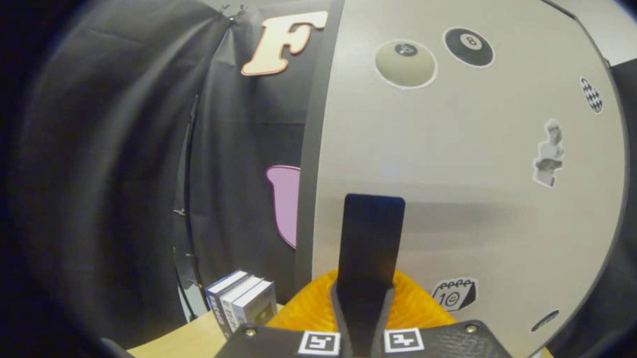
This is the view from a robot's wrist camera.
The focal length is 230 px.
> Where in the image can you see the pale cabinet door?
470,213
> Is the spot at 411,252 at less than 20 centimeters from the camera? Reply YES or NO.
YES
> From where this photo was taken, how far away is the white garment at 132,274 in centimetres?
I can't find the white garment in this picture.
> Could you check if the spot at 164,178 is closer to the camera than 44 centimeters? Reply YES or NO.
NO
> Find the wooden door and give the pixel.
I can't see the wooden door here.
